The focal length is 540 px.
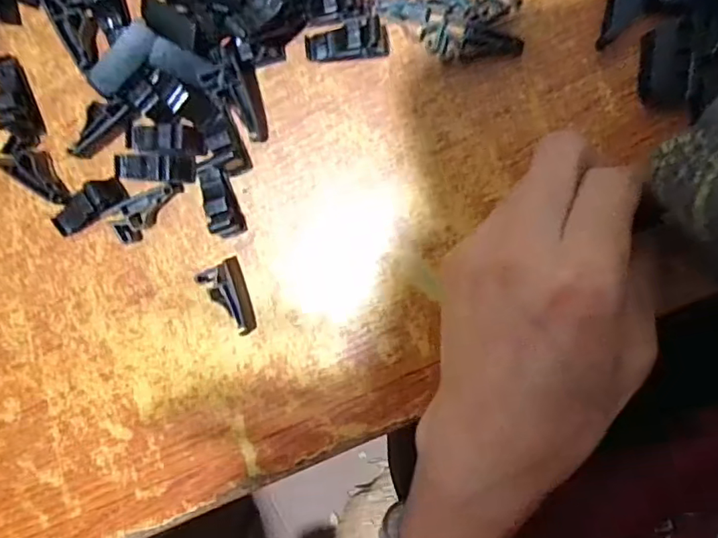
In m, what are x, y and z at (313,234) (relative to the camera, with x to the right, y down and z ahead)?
(-0.018, -0.014, 0.216)

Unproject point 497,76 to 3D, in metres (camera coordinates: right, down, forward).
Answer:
(0.053, -0.073, 0.205)

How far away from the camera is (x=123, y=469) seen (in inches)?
9.09

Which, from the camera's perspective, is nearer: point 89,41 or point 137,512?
point 89,41

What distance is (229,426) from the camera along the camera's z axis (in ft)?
0.741

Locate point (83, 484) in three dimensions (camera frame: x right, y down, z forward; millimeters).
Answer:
(-120, 94, 234)

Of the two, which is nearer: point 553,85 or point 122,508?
point 553,85

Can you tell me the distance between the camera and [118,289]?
0.222 metres

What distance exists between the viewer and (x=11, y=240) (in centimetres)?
22.3

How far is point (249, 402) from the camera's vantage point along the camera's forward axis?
22.4 cm

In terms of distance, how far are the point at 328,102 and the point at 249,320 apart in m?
0.091

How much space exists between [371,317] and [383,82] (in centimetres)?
9.1

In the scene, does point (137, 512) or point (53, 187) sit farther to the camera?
point (137, 512)

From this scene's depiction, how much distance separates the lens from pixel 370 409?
222mm

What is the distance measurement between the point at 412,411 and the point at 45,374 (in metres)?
0.155

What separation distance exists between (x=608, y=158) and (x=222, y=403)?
7.15 inches

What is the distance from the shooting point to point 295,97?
210 mm

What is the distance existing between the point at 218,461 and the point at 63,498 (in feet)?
0.235

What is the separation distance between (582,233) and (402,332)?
3.36 inches

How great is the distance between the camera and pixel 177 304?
22.2cm

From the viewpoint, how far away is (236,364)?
0.731 ft
